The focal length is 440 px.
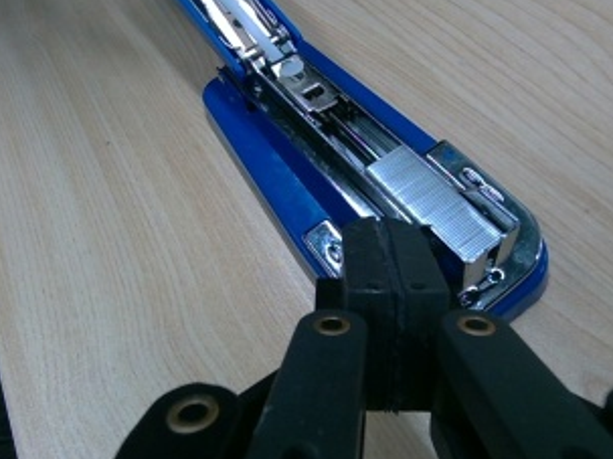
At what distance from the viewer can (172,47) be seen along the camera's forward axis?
8.16 inches

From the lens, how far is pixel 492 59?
0.544 feet

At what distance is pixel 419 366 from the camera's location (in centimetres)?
7.5

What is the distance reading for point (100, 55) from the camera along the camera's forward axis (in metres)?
0.214

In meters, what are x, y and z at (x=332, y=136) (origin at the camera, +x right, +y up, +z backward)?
(0.008, 0.026, -0.125)

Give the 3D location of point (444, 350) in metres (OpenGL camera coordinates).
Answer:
(0.021, -0.019, -0.066)

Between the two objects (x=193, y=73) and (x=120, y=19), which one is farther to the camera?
(x=120, y=19)

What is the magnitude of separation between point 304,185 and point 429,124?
0.180ft

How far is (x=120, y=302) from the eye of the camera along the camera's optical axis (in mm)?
144

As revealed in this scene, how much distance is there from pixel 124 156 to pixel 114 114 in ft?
0.088

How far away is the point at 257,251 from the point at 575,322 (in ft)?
0.310

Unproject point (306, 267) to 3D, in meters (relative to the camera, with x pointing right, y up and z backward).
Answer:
(0.000, -0.011, -0.132)

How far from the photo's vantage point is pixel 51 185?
0.176 meters

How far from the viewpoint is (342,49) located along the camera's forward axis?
185mm

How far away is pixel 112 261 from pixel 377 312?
0.110 m

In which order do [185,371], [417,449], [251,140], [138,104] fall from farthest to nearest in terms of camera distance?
1. [138,104]
2. [251,140]
3. [185,371]
4. [417,449]

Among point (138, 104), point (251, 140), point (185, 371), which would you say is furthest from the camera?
point (138, 104)

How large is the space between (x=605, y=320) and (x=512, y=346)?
0.070 metres

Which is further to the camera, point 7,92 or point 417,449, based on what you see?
point 7,92

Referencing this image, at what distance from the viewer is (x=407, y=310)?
0.237 ft

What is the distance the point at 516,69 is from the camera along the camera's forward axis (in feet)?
0.528

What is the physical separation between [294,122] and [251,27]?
1.61 inches

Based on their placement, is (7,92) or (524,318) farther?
(7,92)
